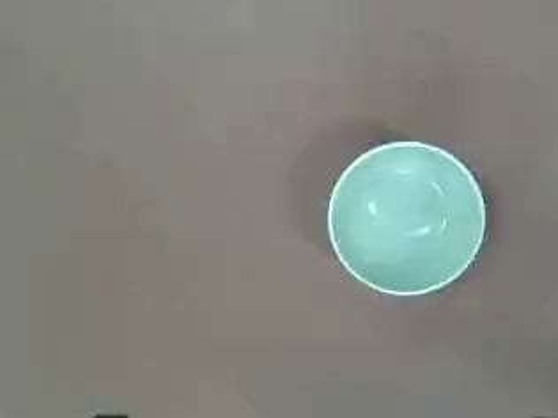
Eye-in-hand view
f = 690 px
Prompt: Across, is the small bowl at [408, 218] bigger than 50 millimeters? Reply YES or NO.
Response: YES

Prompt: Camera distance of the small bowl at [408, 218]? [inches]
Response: 22.4 inches

